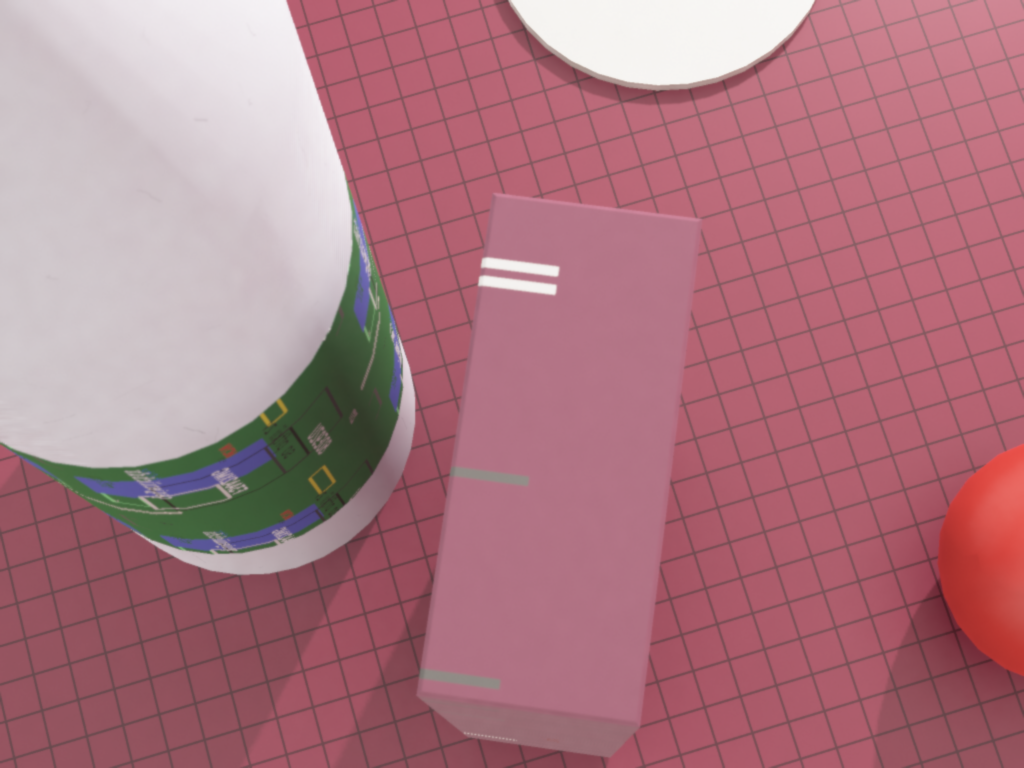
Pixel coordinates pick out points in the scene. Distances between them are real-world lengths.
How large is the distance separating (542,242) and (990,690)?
221 mm

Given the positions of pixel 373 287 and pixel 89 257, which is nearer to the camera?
pixel 89 257

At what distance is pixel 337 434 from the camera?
390 millimetres

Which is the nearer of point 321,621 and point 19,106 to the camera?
point 19,106

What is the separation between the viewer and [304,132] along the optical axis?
0.279 m

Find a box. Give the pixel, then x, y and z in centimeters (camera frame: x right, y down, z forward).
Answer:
(561,475), at (0.8, 1.5, 30.7)

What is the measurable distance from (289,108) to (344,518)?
0.208 m

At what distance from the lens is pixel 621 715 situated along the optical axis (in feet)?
0.976

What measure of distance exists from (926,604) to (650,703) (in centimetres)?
7.7

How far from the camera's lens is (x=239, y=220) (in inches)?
10.23

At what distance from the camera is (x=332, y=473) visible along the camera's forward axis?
0.411 metres

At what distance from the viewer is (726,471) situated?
486 mm

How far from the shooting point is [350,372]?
37.0 centimetres

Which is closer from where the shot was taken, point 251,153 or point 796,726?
point 251,153

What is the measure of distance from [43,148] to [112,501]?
154 millimetres

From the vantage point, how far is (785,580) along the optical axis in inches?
18.87

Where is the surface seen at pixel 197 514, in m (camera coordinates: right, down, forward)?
(-0.067, 0.028, 0.386)

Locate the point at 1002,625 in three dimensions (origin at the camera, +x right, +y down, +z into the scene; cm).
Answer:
(11.7, 5.8, 43.3)
